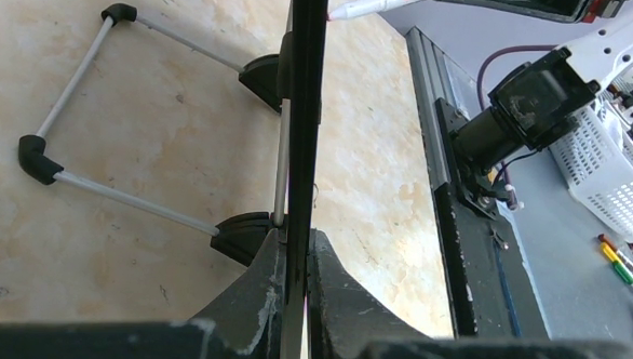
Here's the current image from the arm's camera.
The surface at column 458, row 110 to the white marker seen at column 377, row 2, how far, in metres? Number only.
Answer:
0.456
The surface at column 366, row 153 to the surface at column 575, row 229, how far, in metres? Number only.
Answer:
0.490
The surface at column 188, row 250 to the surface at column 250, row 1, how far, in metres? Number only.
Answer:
0.298
